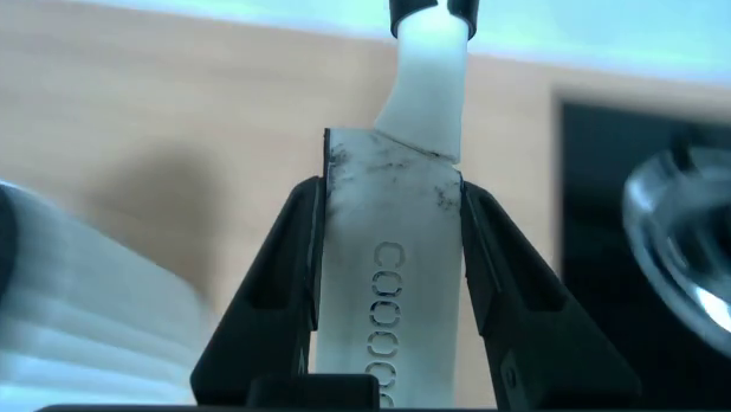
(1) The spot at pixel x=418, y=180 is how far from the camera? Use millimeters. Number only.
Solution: 120
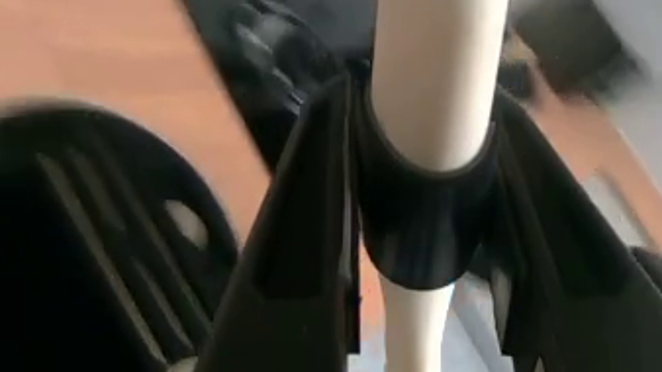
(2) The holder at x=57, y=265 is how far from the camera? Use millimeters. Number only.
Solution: 241
